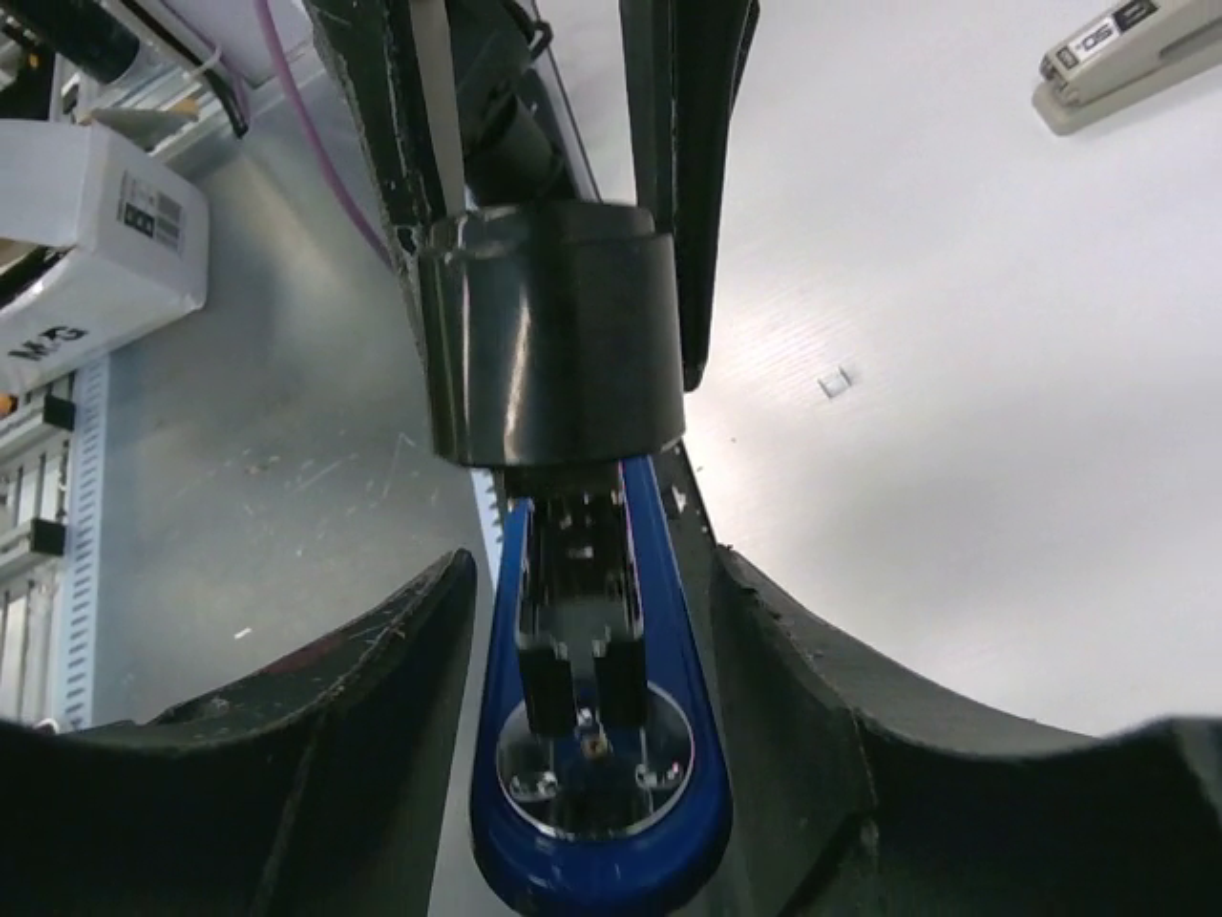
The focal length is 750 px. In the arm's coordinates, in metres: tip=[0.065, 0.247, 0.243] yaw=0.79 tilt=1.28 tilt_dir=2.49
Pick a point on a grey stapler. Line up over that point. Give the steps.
Grey stapler: pixel (1142, 46)
Where the gripper would land: (795, 677)
Offset right in the picture ≈ 0.192 m
Offset up in the picture ≈ 0.272 m
Picture right, in the arm's axes = (cos(yaw), sin(yaw)) = (cos(0.79), sin(0.79)) = (0.704, 0.710)
Picture up, in the arm's axes = (-sin(yaw), cos(yaw)) = (-0.710, 0.704)
Move = offset right · picture right + offset up · picture up = 0.192 · (0.704, 0.710) + 0.272 · (-0.710, 0.704) = (-0.058, 0.328) m
Target = tip + move = (0.065, 0.247) + (-0.058, 0.328) = (0.007, 0.575) m
Distance to move = √((-0.058)² + 0.328²) = 0.333 m
Lined up before moving (within 0.02 m)? 0.333 ≥ 0.02, so no
